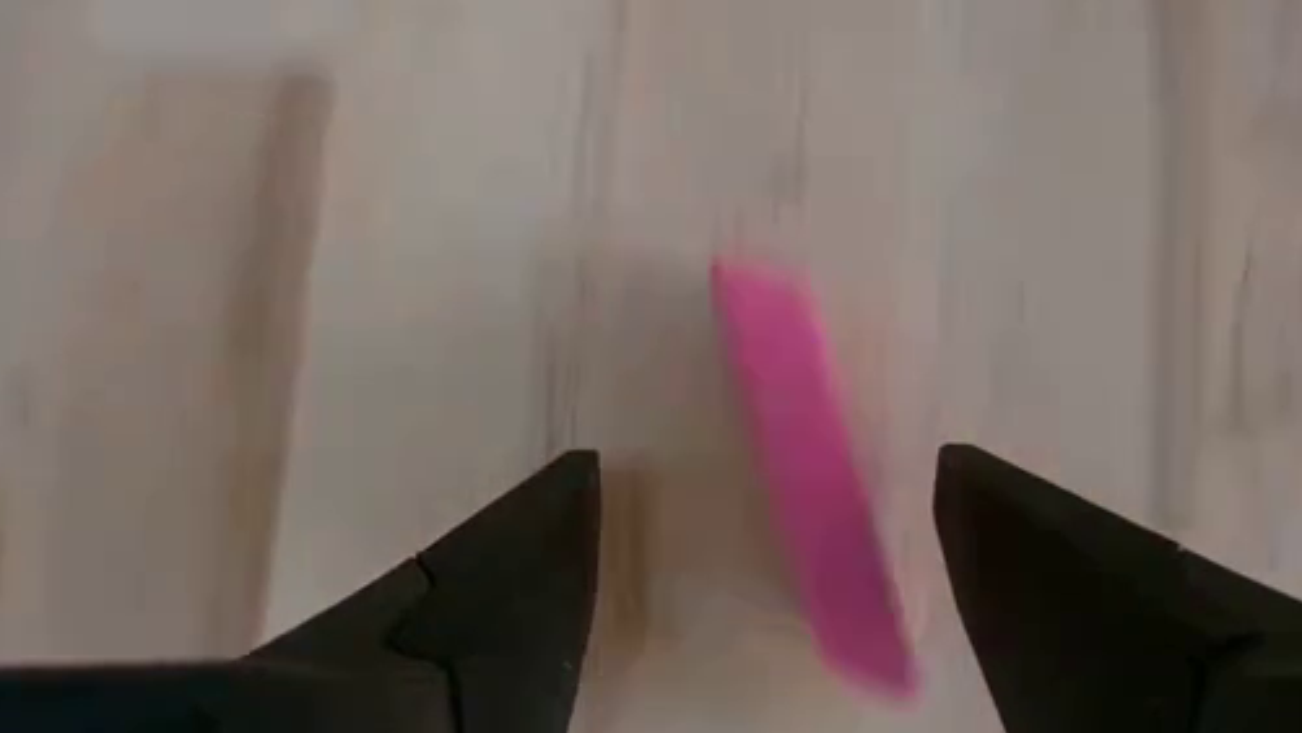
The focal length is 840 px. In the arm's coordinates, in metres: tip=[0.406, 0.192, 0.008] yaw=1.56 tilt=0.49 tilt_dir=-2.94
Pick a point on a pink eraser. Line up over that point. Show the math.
Pink eraser: at (770, 331)
Where the gripper would land: (785, 474)
Gap right in the picture ≈ -0.002 m
Gap up in the picture ≈ 0.020 m
Picture right, in the arm's axes = (cos(yaw), sin(yaw)) = (cos(1.56), sin(1.56)) = (0.011, 1.000)
Picture up, in the arm's axes = (-sin(yaw), cos(yaw)) = (-1.000, 0.011)
Move = gap right · picture right + gap up · picture up = -0.002 · (0.011, 1.000) + 0.020 · (-1.000, 0.011) = (-0.020, -0.002) m
Target = tip + move = (0.406, 0.192) + (-0.020, -0.002) = (0.386, 0.190) m
Distance to move = √((-0.020)² + (-0.002)²) = 0.02010 m
Lined up to begin with (within 0.02 m)? 0.02010 ≥ 0.02, so no
